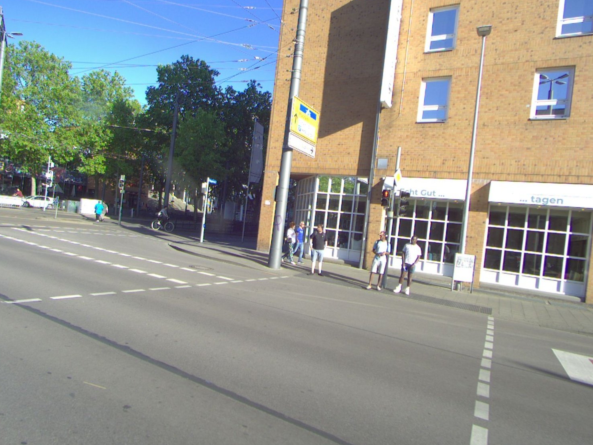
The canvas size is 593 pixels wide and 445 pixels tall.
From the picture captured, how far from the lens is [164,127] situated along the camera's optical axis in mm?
51335

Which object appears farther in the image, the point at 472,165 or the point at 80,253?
the point at 472,165

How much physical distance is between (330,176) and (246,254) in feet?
17.0

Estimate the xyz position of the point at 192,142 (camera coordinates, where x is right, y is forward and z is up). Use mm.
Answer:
(-8646, 32273, 6361)

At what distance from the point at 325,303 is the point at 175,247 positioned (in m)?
10.3

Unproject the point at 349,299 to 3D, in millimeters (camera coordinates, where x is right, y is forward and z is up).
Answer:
(1349, 10246, -1898)

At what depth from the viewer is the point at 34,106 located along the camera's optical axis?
174ft

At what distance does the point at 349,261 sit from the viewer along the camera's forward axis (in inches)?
698

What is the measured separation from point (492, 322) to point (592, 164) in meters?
7.85

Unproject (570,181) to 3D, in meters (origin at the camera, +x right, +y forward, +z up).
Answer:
(9.30, 14.29, 1.34)

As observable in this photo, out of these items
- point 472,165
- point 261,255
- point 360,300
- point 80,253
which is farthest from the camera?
point 261,255

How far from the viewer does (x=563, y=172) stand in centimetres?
1440

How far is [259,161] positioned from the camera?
2687 centimetres

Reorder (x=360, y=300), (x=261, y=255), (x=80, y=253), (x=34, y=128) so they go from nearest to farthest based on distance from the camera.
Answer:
(x=360, y=300) → (x=80, y=253) → (x=261, y=255) → (x=34, y=128)

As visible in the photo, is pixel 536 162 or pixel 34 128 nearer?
pixel 536 162

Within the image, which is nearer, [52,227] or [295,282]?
[295,282]

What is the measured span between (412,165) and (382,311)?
8910mm

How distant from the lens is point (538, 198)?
14.3 meters

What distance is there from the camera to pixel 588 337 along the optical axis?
962 cm

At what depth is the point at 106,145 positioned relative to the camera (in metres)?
39.4

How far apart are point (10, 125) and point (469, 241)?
48853 mm

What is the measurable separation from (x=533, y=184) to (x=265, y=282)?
10320 mm

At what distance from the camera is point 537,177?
1471 cm
